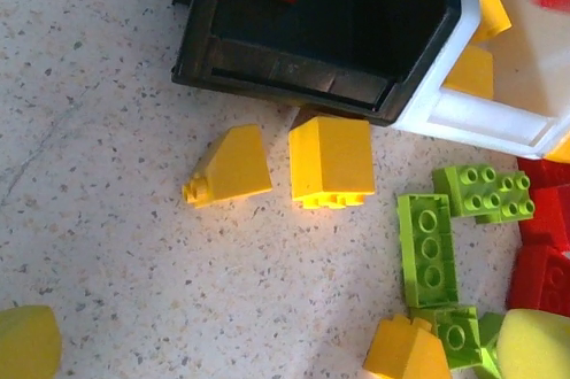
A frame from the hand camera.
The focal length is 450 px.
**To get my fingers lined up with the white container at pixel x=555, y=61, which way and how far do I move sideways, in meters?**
0.175 meters right

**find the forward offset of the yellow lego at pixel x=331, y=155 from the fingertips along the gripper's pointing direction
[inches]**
5.2 inches

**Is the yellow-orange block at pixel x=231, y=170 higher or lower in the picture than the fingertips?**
higher

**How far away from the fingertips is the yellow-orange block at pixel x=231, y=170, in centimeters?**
11.0 centimeters

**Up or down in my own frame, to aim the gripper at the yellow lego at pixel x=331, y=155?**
down

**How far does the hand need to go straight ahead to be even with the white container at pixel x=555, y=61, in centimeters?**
21.6 centimeters

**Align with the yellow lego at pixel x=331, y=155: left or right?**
right

